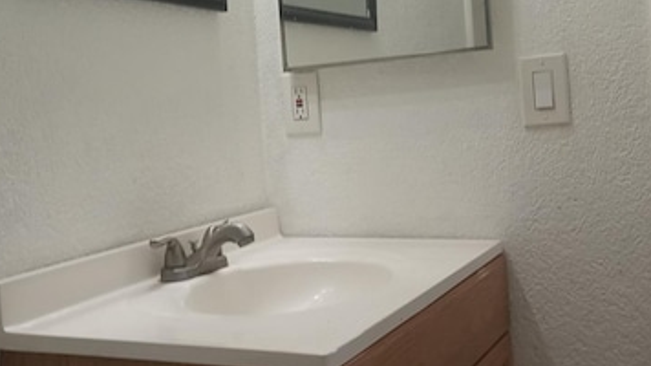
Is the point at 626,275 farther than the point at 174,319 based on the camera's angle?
Yes

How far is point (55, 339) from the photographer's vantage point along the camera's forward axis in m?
1.11

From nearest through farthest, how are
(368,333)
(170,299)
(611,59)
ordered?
(368,333) → (170,299) → (611,59)

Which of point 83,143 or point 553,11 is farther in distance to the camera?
point 553,11

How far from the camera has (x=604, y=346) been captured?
5.38ft

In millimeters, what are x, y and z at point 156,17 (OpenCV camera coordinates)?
(-313, -306, 1539)

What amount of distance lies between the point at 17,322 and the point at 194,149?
0.58 meters

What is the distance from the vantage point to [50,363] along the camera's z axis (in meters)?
1.12

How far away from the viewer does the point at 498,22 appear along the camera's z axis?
1669mm

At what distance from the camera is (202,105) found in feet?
5.51

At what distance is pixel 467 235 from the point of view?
1720mm

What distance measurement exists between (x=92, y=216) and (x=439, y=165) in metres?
0.71

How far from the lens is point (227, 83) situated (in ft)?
5.79

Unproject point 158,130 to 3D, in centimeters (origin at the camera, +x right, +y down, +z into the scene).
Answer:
(-31, -10, 154)

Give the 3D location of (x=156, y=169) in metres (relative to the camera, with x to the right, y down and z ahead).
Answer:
(-0.31, -0.02, 1.54)

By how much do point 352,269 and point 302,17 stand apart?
0.57 meters

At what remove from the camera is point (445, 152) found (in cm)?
172

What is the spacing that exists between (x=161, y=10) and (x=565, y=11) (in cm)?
76

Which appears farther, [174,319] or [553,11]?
[553,11]

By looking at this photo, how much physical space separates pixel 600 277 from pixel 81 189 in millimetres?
962

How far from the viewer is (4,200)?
3.91 ft

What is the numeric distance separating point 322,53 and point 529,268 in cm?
60

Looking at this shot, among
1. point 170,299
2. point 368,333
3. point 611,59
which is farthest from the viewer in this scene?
point 611,59
